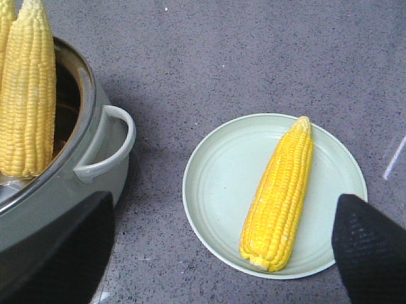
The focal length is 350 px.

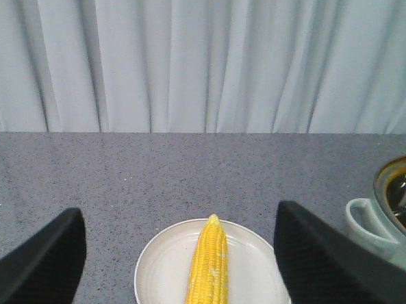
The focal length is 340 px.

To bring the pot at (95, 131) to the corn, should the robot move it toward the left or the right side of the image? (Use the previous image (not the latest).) right
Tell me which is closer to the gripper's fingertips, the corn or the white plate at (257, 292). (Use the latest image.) corn
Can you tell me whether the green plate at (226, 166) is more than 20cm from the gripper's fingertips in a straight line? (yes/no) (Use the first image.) yes
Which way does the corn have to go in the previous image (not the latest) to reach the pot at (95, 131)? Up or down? up
